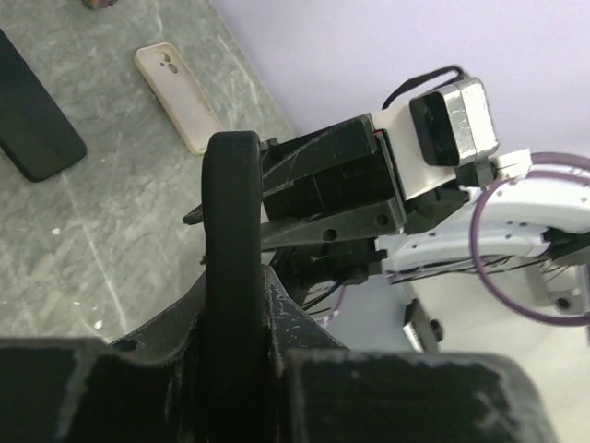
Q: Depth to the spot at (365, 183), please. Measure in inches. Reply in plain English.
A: From where the picture was taken, the spot at (365, 183) is about 10.0 in away.
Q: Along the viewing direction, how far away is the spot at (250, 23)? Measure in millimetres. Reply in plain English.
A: The distance from the camera to the spot at (250, 23) is 714 mm.
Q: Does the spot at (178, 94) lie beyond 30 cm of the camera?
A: Yes
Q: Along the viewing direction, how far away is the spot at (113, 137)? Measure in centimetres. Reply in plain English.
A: The spot at (113, 137) sits 42.8 cm from the camera.
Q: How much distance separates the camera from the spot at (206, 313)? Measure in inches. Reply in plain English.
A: The spot at (206, 313) has a depth from the camera of 3.3 in.
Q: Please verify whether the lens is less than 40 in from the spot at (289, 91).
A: Yes
